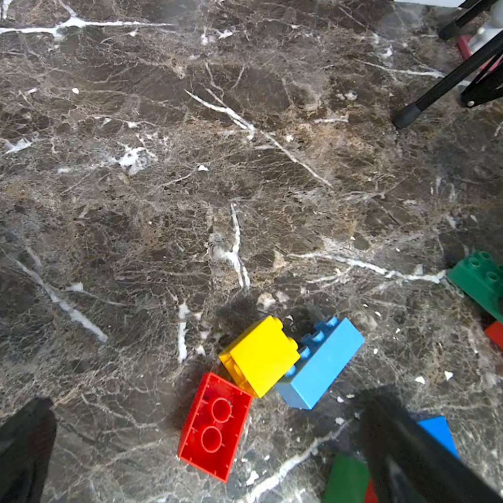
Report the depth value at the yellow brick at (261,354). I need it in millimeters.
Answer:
212 mm
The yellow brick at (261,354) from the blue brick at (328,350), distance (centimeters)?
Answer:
5 cm
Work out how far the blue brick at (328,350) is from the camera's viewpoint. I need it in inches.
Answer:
9 in
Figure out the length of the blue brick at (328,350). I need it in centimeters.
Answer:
7 cm
